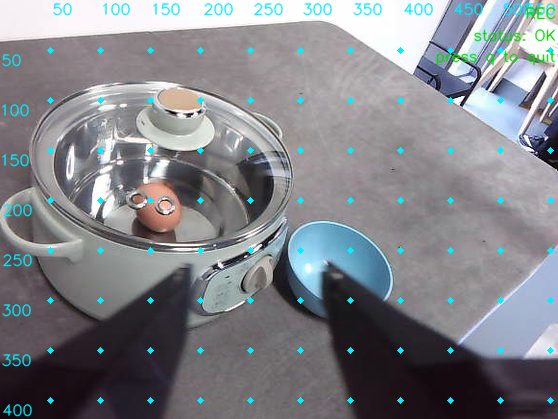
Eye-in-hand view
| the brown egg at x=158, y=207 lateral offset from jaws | 9.9 cm left |
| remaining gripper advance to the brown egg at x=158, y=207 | 28.4 cm |
